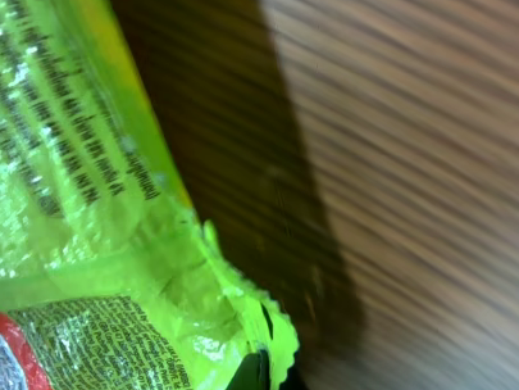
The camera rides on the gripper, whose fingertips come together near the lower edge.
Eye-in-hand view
Input: How big a vertical shift, in the gripper frame, aims the gripper at the pale green packet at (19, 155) in inches?
Output: Up: 1.9 inches
Input: Sideways adjustment for the pale green packet in inches?
Output: Left: 1.9 inches
Input: How far ahead, along the approach direction, is the pale green packet from the gripper fingers in inches?
Output: 0.3 inches
